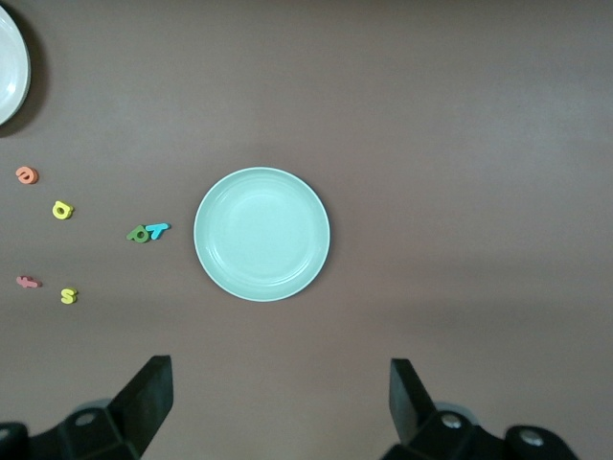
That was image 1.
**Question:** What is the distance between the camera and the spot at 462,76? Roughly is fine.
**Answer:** The camera is 52 cm from the spot at 462,76.

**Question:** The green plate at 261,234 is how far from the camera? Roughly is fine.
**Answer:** It's 56 cm away.

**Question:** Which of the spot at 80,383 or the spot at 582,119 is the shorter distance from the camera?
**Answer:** That's the spot at 582,119.

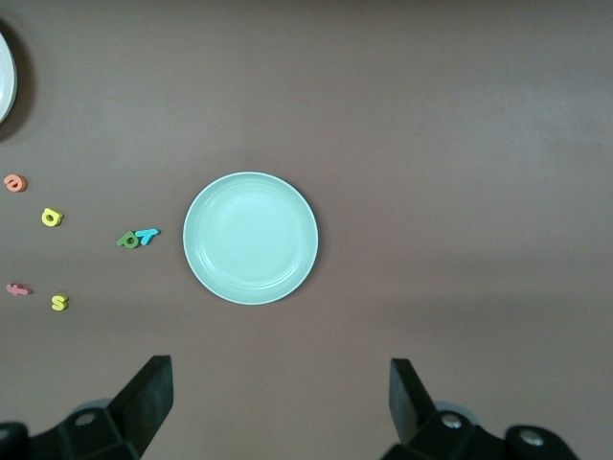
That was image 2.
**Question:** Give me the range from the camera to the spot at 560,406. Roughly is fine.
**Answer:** It's 60 cm away.

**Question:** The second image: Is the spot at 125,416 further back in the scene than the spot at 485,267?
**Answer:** No

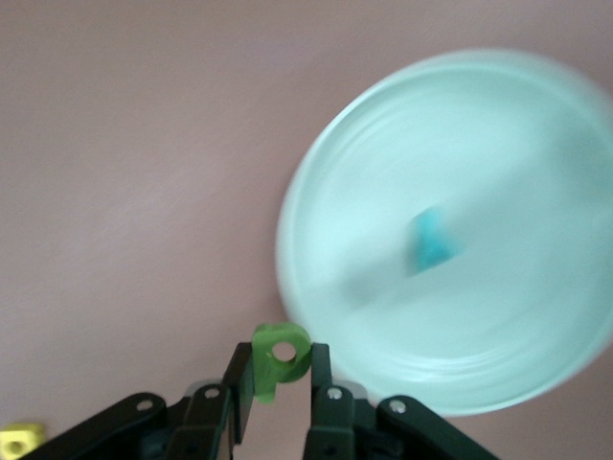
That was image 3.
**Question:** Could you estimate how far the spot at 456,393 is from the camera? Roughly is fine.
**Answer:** The camera is 23 cm from the spot at 456,393.

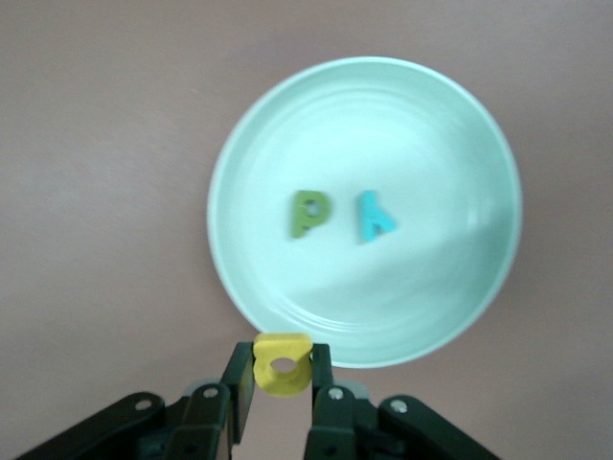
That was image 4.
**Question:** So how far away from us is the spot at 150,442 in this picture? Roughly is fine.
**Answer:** Depth: 10 cm.

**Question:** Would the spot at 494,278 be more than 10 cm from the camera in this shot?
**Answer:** Yes

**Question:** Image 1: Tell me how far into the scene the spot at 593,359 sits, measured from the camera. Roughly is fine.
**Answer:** The depth is 57 cm.

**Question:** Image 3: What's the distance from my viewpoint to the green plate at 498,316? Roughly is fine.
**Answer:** Its depth is about 23 cm.

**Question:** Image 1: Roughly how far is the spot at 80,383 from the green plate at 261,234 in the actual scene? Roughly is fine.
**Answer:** About 40 cm, straight-line.

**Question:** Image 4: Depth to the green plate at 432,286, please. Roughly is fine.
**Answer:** 26 cm, roughly.

